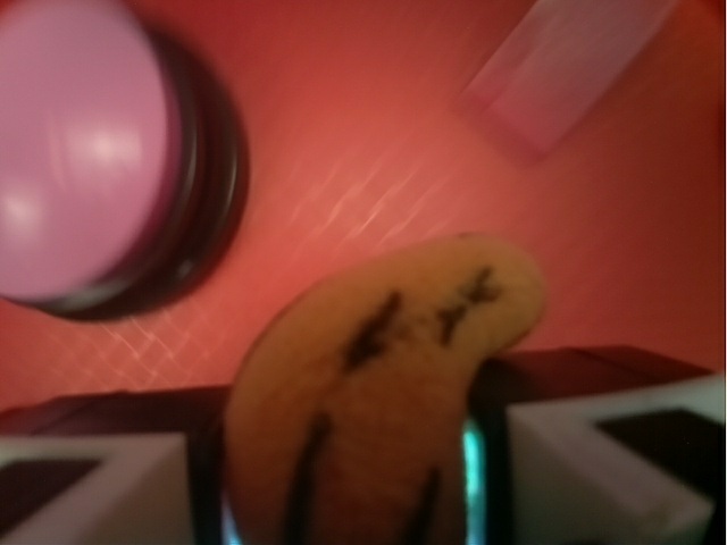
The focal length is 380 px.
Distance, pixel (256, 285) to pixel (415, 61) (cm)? About 8.2 centimeters
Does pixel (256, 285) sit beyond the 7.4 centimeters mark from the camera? Yes
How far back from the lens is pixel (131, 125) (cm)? About 8.3 centimeters
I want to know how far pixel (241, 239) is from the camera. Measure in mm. About 112 millimeters
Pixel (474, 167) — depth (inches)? About 4.4 inches
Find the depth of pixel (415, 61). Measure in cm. About 10.9 centimeters
